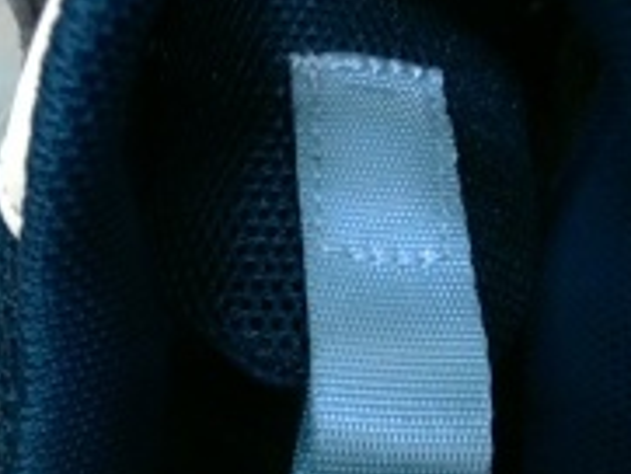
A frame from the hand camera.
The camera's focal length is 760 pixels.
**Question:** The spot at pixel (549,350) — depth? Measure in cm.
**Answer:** 7.1 centimeters

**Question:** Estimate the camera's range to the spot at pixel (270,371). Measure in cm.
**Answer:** 6.8 centimeters

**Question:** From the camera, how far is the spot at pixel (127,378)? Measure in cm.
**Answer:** 6.2 centimeters

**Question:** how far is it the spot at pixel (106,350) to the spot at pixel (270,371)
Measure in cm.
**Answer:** 1.5 centimeters

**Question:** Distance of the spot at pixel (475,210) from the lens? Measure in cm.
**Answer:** 7.3 centimeters

